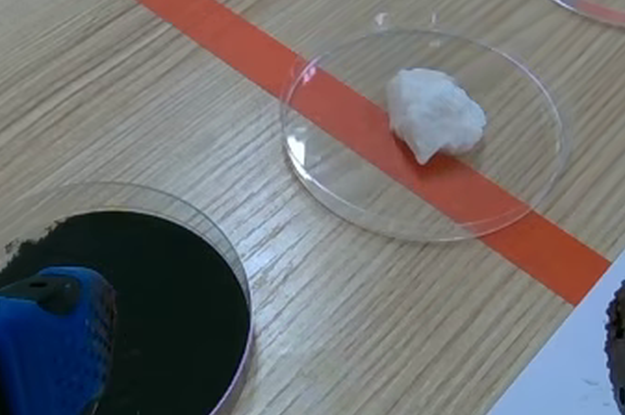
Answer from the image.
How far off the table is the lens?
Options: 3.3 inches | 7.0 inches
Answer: 7.0 inches
